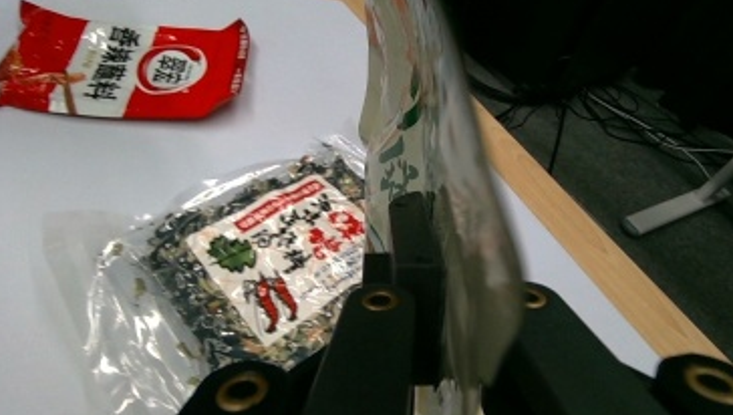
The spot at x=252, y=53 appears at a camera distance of 492 mm.
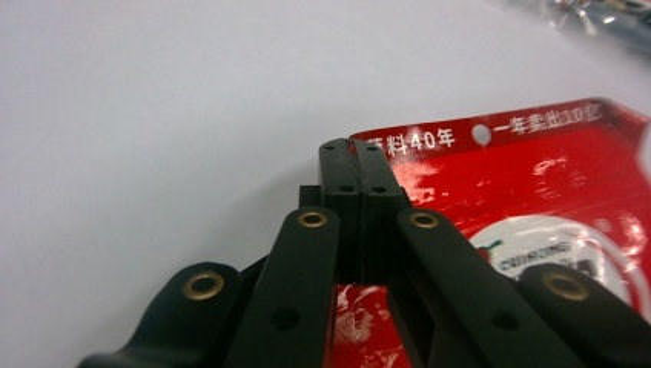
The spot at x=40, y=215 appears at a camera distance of 113 mm.
